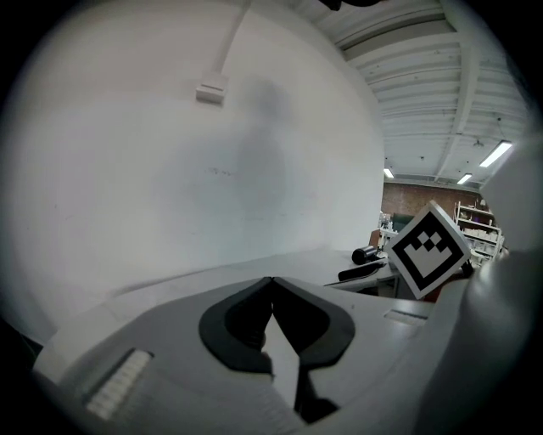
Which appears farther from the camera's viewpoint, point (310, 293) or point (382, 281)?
point (382, 281)

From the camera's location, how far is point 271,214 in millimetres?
489

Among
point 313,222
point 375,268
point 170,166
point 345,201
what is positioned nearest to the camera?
point 375,268

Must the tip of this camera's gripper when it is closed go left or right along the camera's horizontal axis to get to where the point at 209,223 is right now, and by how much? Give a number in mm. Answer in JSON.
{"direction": "left", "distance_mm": 195}

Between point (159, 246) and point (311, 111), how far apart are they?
82.9 centimetres

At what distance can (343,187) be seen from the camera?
0.736 m

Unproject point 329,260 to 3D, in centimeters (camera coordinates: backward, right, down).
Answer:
(-51.4, 26.0, 19.6)

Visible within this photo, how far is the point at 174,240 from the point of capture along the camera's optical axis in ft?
1.059

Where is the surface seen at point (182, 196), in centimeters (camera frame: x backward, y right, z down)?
(-32.0, -24.9, -5.4)

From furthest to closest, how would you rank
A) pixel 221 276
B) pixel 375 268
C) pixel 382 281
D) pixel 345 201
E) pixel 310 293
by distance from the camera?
pixel 345 201, pixel 221 276, pixel 375 268, pixel 382 281, pixel 310 293

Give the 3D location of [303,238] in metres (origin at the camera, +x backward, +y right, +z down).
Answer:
(-0.607, 0.161, 0.110)

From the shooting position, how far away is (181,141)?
28.8 centimetres

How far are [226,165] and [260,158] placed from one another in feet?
0.414

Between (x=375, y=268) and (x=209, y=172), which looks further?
(x=209, y=172)

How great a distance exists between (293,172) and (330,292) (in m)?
0.497

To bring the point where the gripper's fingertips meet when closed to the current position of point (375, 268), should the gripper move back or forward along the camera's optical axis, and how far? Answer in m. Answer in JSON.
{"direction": "forward", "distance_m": 0.052}

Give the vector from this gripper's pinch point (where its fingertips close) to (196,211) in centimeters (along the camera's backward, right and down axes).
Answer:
(-23.8, -22.7, -6.5)

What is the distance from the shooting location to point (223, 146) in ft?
1.161

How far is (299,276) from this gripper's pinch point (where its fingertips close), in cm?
33.5

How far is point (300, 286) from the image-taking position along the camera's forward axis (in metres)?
0.084

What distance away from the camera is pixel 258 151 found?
0.416m

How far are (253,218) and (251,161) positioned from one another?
198 mm

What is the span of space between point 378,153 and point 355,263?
1.408m

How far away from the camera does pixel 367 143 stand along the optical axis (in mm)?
898

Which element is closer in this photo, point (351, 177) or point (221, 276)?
point (221, 276)

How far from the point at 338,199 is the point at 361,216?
18.87 inches

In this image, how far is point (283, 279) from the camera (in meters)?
0.097
